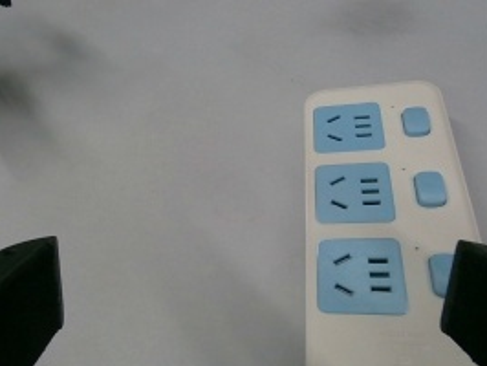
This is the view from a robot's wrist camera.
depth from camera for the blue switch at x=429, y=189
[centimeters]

17.5 cm

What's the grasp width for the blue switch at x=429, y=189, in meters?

0.012 m

